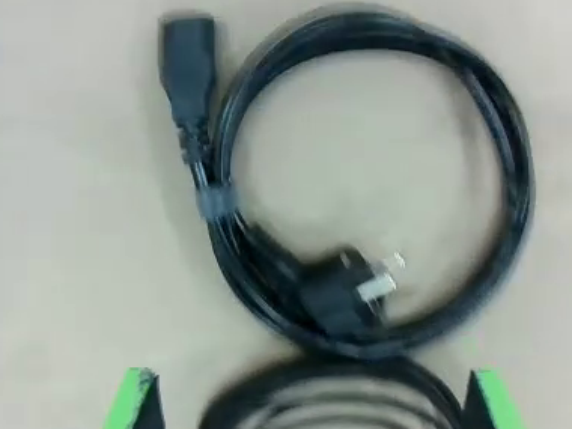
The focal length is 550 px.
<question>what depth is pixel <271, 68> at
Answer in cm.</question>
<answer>About 22 centimeters.</answer>
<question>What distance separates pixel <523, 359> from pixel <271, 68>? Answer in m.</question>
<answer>That's roughly 0.20 meters.</answer>
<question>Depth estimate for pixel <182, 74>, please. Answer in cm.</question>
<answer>It's about 21 centimeters away.</answer>
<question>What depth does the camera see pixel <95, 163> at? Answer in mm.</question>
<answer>Estimated at 230 millimeters.</answer>
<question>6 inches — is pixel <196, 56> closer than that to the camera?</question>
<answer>no</answer>
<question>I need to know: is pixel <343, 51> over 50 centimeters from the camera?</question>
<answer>no</answer>
